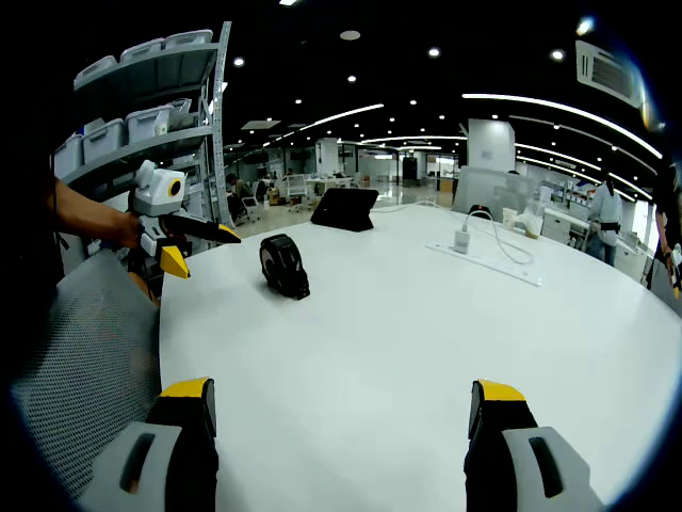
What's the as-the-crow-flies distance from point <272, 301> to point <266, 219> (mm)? It comes to 4092 mm.
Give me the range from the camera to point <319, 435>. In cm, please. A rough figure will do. Around 14 cm.
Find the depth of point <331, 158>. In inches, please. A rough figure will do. Roughly 198 in from the viewpoint.
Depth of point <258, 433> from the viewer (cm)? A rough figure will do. 14 cm, roughly.
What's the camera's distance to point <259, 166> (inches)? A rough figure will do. Point <259, 166> sits about 199 in away.
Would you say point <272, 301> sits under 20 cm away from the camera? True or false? False.
